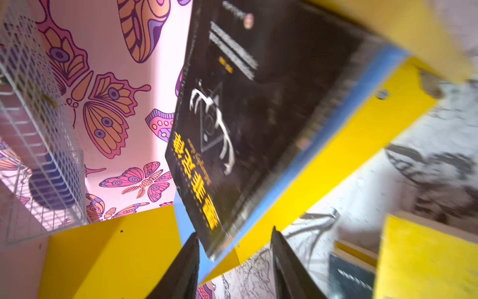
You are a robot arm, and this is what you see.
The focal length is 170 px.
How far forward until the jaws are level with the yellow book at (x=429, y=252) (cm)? 1.7 cm
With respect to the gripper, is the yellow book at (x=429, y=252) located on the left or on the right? right
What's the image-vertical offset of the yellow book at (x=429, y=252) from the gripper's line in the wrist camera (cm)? 3.9 cm down
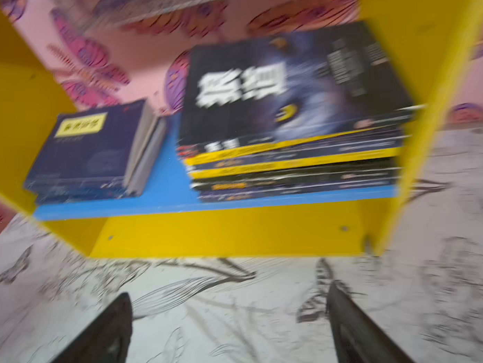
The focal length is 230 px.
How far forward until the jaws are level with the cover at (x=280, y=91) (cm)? 18.2 cm
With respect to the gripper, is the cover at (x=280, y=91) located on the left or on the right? right
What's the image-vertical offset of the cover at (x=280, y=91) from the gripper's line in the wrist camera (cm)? 4.9 cm up
